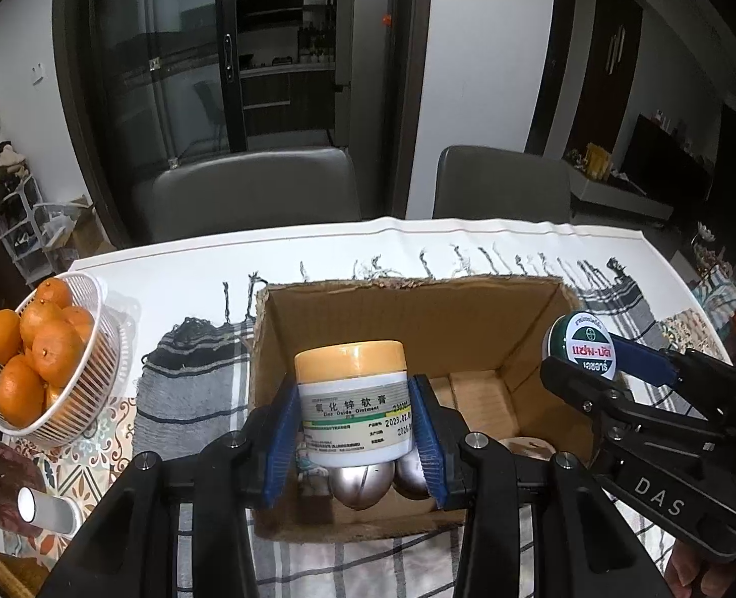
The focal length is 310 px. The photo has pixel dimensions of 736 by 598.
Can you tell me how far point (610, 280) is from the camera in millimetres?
467

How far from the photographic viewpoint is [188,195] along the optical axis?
440mm

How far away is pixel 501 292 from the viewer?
8.47 inches

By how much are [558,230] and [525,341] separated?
428 millimetres

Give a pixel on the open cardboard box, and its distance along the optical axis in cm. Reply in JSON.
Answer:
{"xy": [409, 308], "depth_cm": 21.6}

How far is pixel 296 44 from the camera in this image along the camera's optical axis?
2.300m

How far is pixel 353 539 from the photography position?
4.04 inches

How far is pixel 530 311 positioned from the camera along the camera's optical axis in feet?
0.782

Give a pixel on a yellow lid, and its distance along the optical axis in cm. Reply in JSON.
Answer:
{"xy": [351, 363], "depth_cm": 9.5}

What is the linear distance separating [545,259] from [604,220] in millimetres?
2482

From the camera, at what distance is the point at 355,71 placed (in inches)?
44.07

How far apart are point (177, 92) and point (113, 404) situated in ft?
4.197

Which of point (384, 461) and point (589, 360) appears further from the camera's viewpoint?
point (589, 360)

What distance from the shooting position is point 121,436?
23.3 cm

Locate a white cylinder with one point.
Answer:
(48,507)

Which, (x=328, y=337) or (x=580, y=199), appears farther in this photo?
(x=580, y=199)

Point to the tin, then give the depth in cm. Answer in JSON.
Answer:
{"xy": [585, 344], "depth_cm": 13.0}

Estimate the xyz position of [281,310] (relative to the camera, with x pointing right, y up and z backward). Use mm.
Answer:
(-57, -7, -199)

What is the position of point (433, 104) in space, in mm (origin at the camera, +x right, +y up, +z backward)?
(277, 805, -1081)

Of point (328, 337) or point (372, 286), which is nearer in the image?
point (372, 286)

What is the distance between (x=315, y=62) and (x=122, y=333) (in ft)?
10.379
